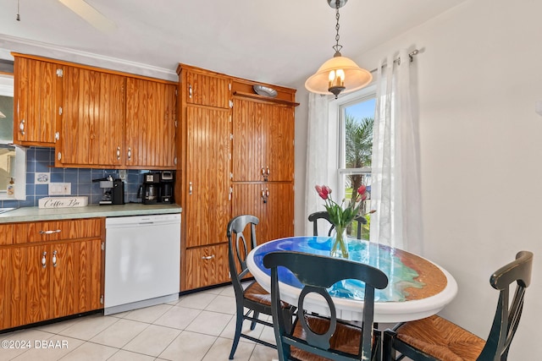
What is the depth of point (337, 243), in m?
1.522
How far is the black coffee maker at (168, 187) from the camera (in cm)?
289.3
